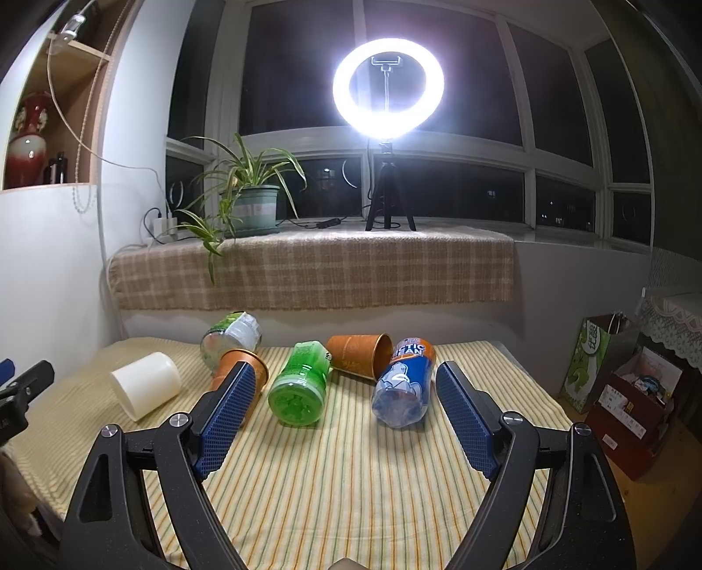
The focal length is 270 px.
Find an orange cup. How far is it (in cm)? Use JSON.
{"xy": [362, 355], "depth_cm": 35.5}
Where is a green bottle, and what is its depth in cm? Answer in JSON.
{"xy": [298, 390], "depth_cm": 27.3}
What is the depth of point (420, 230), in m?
0.536
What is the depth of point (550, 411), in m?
0.252
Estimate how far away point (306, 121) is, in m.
1.056
